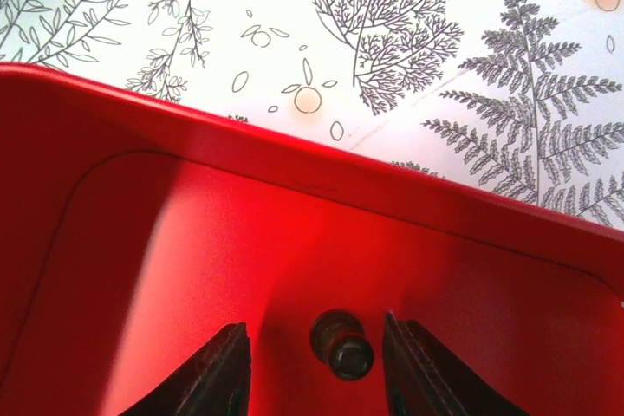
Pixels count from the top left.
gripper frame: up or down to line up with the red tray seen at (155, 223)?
up

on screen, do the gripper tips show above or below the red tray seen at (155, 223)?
below

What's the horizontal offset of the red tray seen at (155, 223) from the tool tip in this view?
2.0 inches left

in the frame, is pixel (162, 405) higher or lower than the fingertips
lower

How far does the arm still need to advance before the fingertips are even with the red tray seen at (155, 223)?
~1.0 inches

